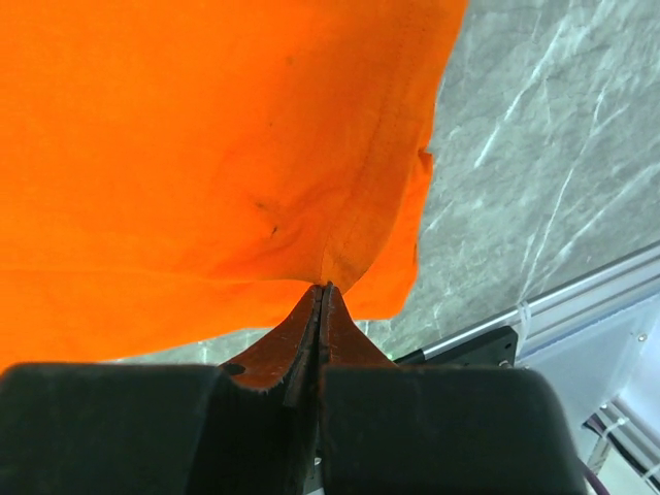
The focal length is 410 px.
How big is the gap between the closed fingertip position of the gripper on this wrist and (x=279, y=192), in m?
0.05

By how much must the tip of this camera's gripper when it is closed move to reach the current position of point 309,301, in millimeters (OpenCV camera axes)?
(-3, -1, -24)

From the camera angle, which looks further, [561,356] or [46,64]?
[561,356]

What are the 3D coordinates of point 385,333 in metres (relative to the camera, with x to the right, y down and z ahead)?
(0.033, 0.061, 0.282)

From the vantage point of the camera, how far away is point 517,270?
11.68 inches

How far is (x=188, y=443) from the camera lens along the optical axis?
0.03m

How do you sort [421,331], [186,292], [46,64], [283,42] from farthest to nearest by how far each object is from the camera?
[421,331], [186,292], [283,42], [46,64]

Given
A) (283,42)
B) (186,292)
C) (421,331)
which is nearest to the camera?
(283,42)

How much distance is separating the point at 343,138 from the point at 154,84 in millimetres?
76

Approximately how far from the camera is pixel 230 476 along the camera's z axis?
4.0cm

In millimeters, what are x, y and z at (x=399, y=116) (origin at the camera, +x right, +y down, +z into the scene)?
(27, -57, 178)

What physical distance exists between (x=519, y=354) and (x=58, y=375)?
38.6 centimetres

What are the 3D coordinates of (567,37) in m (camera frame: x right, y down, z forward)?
(0.117, -0.106, 0.205)

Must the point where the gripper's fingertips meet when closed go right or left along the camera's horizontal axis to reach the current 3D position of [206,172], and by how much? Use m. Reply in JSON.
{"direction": "left", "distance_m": 0.048}

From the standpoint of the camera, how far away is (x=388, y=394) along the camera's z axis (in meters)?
0.03

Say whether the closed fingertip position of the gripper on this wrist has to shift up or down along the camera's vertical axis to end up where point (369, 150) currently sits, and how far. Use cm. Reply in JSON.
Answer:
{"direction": "up", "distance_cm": 6.1}

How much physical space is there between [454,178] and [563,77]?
78 millimetres

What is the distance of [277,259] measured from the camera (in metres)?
0.18

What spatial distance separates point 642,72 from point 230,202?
9.74 inches

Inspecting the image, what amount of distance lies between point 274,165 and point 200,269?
56 mm

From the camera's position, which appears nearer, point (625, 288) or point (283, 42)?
point (283, 42)

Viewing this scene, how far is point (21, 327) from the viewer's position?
0.17 metres

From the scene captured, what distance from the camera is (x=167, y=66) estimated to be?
138 mm

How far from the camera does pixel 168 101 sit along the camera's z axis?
144mm

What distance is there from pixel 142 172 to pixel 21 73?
0.05 metres

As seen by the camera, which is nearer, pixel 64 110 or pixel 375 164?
pixel 64 110

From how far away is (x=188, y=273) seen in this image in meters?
0.18
